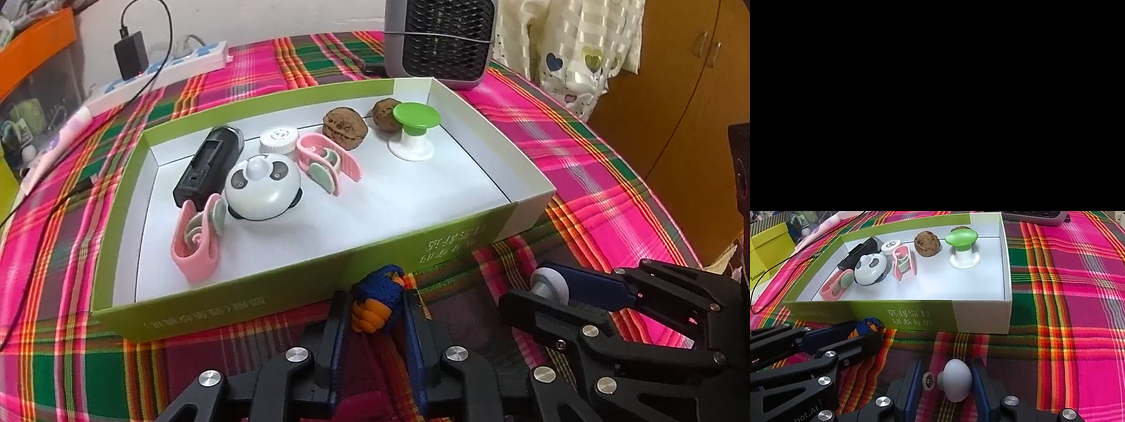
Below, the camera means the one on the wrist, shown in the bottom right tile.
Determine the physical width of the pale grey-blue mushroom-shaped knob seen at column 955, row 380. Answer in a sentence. The span of the pale grey-blue mushroom-shaped knob seen at column 955, row 380 from edge to edge is 1.9 cm.
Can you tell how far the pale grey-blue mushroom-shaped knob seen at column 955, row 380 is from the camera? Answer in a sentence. The pale grey-blue mushroom-shaped knob seen at column 955, row 380 appears at a camera distance of 10.4 cm.
